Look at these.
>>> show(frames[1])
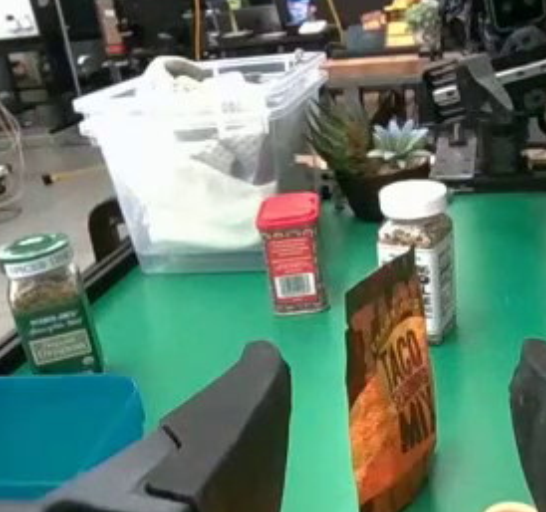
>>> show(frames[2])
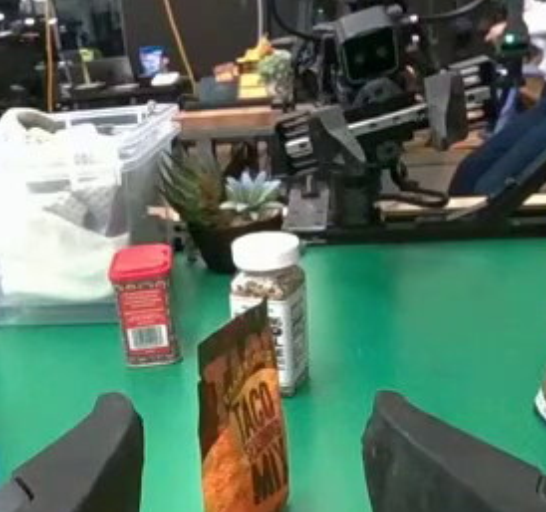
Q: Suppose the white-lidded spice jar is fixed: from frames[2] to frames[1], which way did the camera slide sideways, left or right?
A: left
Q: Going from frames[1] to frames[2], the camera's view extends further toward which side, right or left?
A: right
